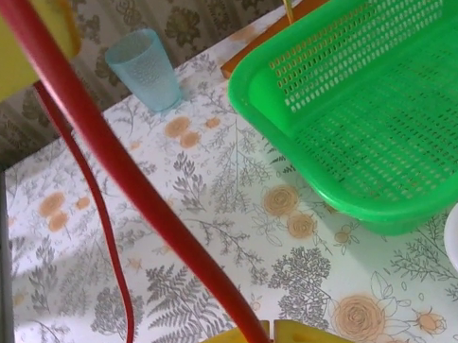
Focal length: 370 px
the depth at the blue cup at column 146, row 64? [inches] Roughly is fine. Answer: Approx. 19 in
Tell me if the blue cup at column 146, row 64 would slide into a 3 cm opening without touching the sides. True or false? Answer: False
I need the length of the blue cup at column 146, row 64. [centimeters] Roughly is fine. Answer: Approx. 11 cm
